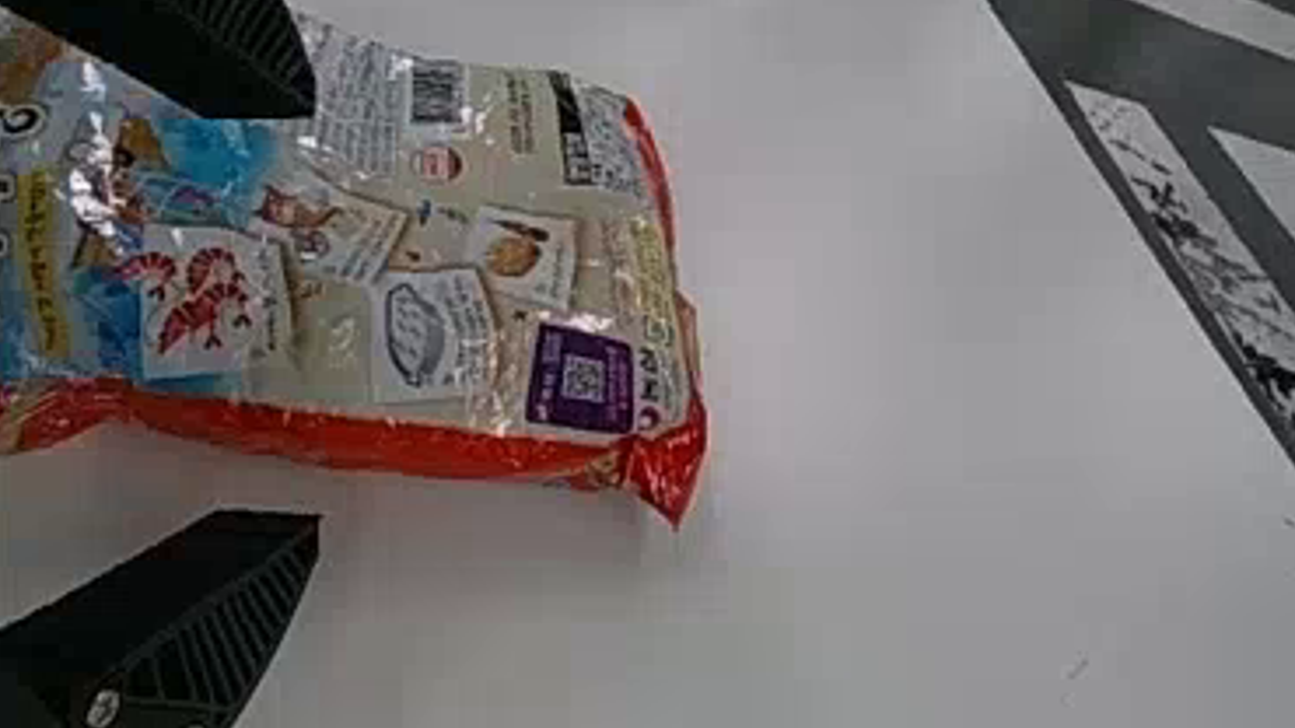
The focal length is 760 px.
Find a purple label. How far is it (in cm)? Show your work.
Location: (582, 397)
Opposite edges: (532, 372), (632, 388)
Size in pixels = √((632 − 532)² + (388 − 372)²) = 101 px
True size ≈ 2.8 cm
Depth = focal length × true size ÷ size in pixels = 760 × 2.8 ÷ 101 = 21.1 cm
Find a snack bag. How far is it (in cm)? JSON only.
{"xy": [358, 288], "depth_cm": 18.7}
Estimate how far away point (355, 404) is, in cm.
17.8
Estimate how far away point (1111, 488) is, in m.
0.324
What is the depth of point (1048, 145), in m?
0.485
